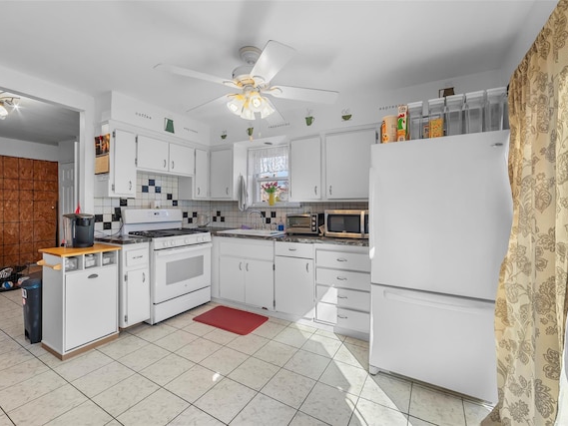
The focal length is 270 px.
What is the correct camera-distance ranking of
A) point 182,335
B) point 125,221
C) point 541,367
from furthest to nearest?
point 125,221
point 182,335
point 541,367

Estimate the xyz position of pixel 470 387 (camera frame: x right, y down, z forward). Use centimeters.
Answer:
(121, 113, 167)

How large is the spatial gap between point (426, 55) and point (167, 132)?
3015 millimetres

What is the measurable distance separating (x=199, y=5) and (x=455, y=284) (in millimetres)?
2388

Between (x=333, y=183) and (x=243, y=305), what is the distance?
1844mm

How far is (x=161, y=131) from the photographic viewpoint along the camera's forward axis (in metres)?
3.44

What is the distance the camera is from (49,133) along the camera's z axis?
15.1ft

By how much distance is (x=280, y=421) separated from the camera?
1.59m

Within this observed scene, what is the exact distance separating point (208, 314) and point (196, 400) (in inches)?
54.6

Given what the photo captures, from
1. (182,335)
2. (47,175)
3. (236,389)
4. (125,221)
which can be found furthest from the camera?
(47,175)

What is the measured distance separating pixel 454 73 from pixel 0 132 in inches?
256

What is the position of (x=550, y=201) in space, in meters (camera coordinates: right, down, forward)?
(1.14, -0.05, 1.09)

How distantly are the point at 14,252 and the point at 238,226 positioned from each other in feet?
13.3

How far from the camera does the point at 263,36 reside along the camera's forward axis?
191 cm

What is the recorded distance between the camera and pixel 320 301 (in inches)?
107

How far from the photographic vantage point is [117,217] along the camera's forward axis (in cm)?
330

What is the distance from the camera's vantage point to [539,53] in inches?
45.6

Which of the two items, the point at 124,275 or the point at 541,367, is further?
the point at 124,275

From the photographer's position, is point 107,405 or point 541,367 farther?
point 107,405

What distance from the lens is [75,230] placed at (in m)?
2.49

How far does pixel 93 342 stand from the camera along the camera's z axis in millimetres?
2426

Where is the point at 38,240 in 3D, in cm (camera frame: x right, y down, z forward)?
(-456, 52, 512)
